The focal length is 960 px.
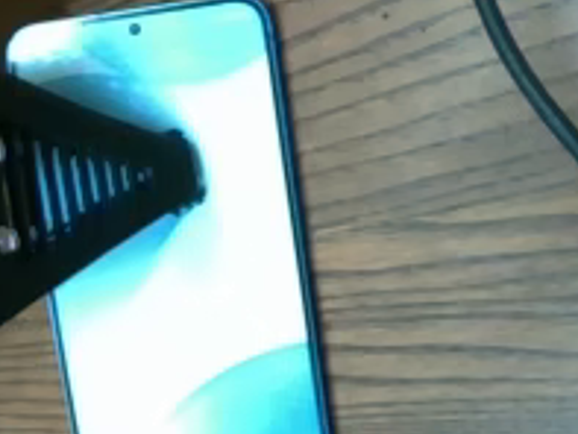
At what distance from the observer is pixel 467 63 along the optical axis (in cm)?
25.0

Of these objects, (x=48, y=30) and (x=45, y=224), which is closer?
(x=45, y=224)

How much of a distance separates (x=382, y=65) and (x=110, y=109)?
0.259 ft

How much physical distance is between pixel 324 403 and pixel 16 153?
4.62 inches

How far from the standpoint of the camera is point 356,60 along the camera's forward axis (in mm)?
263

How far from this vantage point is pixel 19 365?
13.53 inches

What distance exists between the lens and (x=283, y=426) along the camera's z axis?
11.26 inches

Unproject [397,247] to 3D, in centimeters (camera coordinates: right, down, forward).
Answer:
(3.0, 0.8, 26.9)

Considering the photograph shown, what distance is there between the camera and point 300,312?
0.910ft

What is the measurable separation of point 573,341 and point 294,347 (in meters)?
0.079

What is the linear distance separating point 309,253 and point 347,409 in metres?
0.048

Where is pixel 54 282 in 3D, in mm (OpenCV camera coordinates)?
(-58, 16, 232)

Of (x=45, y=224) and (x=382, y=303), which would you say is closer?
(x=45, y=224)

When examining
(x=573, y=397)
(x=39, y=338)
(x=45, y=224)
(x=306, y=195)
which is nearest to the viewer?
(x=45, y=224)

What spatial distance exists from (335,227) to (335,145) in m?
0.024

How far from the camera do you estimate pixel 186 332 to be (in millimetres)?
284

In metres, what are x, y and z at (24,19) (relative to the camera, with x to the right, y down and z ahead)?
(-0.088, -0.066, 0.312)

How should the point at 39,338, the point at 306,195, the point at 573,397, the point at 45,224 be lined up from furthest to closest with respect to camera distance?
the point at 39,338 → the point at 306,195 → the point at 573,397 → the point at 45,224

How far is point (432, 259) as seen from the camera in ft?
0.868

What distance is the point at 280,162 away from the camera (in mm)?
270

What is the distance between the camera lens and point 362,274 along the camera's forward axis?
0.275 metres

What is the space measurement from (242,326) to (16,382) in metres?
0.110
